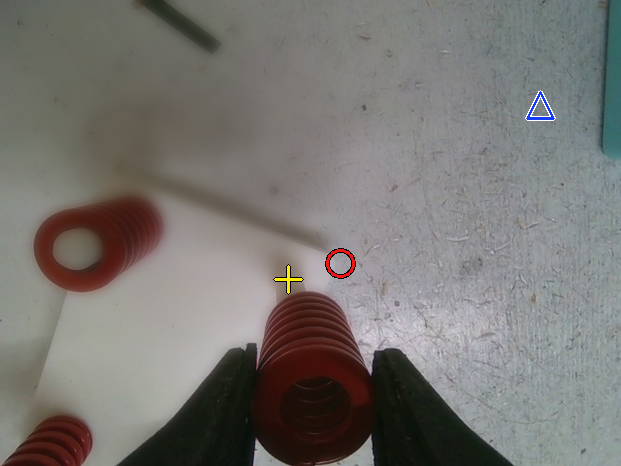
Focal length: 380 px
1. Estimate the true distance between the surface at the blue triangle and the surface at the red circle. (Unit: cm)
Roughly 14.2 cm in a straight line.
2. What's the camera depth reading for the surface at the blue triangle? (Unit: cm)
I'd say 20.8 cm.
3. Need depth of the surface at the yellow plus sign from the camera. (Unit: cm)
Its depth is about 18.7 cm.
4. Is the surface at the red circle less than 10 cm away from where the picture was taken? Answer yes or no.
no
